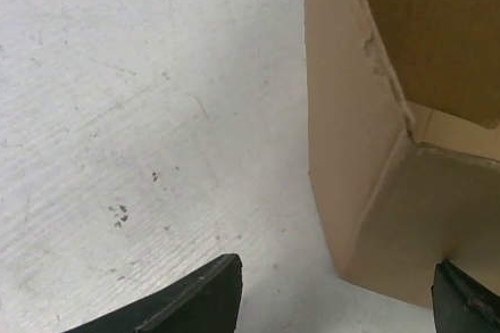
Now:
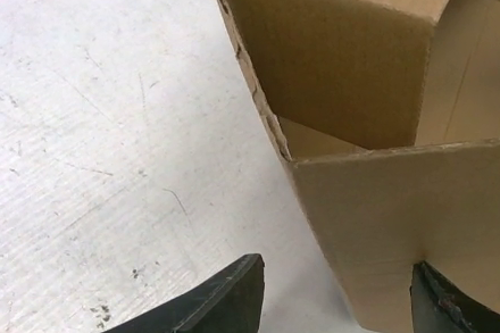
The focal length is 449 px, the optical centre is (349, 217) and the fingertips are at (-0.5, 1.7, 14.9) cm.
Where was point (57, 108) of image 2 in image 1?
out of view
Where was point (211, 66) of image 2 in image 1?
out of view
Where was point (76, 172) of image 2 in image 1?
[98, 67]
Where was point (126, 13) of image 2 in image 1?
out of view
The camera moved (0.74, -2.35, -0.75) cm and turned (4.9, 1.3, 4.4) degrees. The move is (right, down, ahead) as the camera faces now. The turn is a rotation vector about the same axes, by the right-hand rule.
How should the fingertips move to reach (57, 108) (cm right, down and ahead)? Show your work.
Same point in image 1: out of view, so can't triangulate
Estimated depth ≈ 25.3 cm
Right of the camera ≈ -16.7 cm
Down from the camera ≈ -6.2 cm
From the fingertips = (right, down, depth) − fingertips = (-16.7, -6.2, 25.3) − (-0.5, 1.7, 14.9) = (-16.2, -7.9, 10.4) cm
Is that point where the fingertips would close? no
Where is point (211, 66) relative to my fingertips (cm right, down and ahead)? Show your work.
Same point in image 1: out of view, so can't triangulate
Estimated depth ≈ 28.6 cm
Right of the camera = (x − centre x) × depth ÷ focal length = (211 − 349) × 28.6 ÷ 449 = -8.8 cm
Down from the camera = (y − centre y) × depth ÷ focal length = (66 − 217) × 28.6 ÷ 449 = -9.6 cm
From the fingertips = (right, down, depth) − fingertips = (-8.8, -9.6, 28.6) − (-0.5, 1.7, 14.9) = (-8.3, -11.3, 13.7) cm
Is that point where the fingertips would close? no
